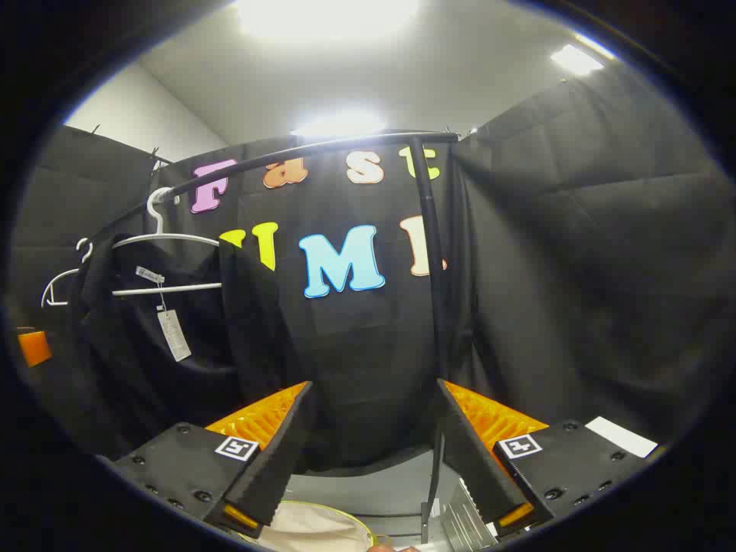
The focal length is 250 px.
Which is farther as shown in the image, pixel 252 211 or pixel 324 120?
pixel 324 120

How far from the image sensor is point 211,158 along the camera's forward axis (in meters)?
1.08

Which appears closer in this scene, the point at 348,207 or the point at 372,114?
the point at 348,207

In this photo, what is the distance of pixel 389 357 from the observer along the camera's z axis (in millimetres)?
944

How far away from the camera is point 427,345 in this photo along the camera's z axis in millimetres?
962

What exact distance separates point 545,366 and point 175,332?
1.00 metres

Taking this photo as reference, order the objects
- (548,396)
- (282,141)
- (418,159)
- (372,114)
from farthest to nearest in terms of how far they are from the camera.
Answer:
1. (372,114)
2. (282,141)
3. (548,396)
4. (418,159)

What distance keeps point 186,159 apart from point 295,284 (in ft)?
4.07

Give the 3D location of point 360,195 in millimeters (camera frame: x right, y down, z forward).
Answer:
(-35, -423, 1077)

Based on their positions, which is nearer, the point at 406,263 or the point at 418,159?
the point at 418,159

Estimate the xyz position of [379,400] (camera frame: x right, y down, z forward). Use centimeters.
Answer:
(4.3, 59.1, 90.7)

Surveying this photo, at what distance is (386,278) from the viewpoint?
39.65 inches

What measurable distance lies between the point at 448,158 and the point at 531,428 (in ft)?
4.34

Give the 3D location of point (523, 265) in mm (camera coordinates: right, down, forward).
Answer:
(551, -45, 747)

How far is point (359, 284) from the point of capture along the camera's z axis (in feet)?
3.29

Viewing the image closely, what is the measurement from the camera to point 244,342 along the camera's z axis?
1.222 ft

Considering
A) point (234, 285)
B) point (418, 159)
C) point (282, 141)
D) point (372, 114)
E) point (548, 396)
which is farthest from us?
point (372, 114)

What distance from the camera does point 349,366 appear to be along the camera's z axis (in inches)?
36.46

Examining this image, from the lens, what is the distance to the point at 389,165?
110.4 cm

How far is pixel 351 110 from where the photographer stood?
230.4 centimetres

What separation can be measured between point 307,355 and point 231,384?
0.60 m

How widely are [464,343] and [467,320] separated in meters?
0.12

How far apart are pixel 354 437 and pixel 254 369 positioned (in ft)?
2.63
